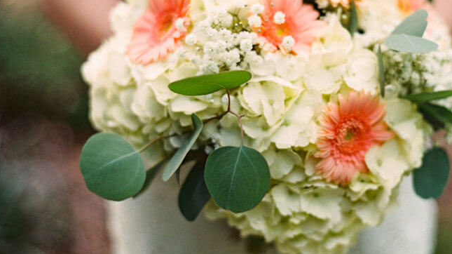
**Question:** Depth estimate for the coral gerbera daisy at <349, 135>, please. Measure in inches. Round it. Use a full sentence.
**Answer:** The coral gerbera daisy at <349, 135> sits 34 in from the camera.

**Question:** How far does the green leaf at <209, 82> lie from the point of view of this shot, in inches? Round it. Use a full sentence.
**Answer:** The distance from the camera to the green leaf at <209, 82> is 31 in.

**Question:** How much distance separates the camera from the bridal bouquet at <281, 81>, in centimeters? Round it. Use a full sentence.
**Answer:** Seen from the camera, the bridal bouquet at <281, 81> lies at a depth of 82 cm.

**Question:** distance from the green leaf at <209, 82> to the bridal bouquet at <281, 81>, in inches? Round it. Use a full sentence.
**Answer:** Measured in 3D, the distance from the green leaf at <209, 82> to the bridal bouquet at <281, 81> is 2 in.

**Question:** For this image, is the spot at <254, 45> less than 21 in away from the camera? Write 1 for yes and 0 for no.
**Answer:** 0

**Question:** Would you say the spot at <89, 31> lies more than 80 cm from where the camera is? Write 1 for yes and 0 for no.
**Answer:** 1

